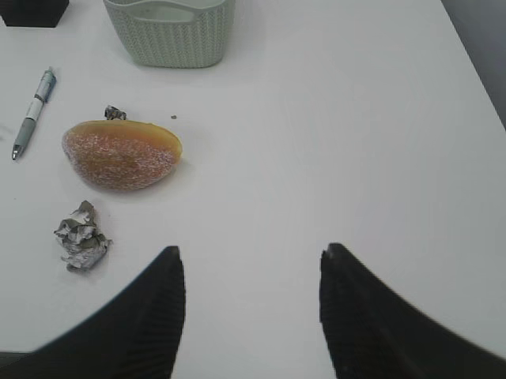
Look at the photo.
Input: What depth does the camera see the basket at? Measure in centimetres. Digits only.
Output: 45.5
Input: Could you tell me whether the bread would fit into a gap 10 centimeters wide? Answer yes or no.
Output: Yes.
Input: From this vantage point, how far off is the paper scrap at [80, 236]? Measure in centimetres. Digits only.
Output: 34.2
